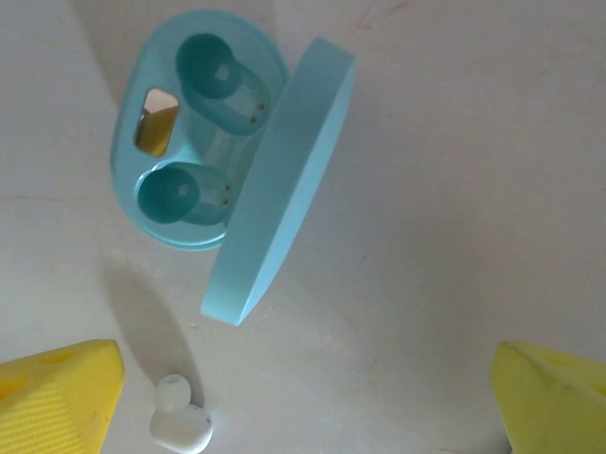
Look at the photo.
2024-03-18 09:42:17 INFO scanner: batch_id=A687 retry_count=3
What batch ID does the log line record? The log line records the batch ID A687.
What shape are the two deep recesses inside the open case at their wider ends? Round
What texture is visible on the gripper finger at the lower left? Fine ridges
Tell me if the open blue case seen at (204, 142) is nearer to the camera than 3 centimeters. No.
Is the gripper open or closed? Open
